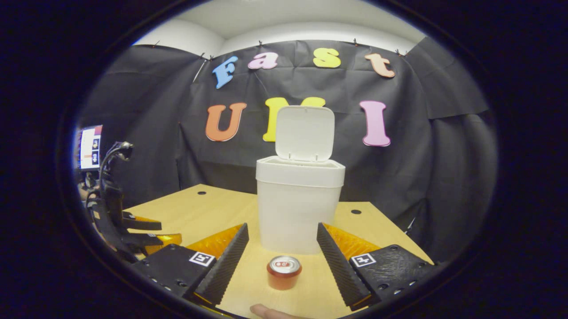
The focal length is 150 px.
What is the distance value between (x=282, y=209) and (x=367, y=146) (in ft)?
2.04

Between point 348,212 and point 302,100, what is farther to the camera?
point 302,100

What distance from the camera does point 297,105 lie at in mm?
762

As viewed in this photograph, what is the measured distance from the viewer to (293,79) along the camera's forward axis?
766 mm

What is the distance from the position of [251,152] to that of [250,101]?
1.245 feet

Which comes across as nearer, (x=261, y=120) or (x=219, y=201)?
(x=219, y=201)

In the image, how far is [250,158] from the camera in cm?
83.3

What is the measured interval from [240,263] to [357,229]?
0.44 metres

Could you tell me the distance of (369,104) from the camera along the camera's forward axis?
64.7 centimetres

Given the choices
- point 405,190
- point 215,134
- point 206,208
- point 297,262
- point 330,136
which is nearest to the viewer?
point 297,262

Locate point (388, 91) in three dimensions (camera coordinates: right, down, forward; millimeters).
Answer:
(635, -513, 585)

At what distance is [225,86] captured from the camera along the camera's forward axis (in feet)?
2.81

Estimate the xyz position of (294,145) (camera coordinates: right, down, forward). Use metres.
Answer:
(0.030, -0.070, 0.465)

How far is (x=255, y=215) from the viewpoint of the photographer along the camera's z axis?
1.838 ft

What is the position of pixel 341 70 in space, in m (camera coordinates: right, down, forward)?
(0.361, -0.700, 0.683)

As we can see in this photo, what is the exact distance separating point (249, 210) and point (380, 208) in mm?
759

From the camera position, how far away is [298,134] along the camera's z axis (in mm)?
456

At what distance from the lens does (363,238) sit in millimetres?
391

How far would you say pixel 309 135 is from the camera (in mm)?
451

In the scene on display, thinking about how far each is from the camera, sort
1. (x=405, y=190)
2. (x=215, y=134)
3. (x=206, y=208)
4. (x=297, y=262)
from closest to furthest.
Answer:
(x=297, y=262) → (x=206, y=208) → (x=405, y=190) → (x=215, y=134)

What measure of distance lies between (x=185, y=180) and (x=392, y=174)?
4.805 feet

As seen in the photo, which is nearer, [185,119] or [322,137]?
[322,137]

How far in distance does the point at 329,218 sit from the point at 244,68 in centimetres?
116.9
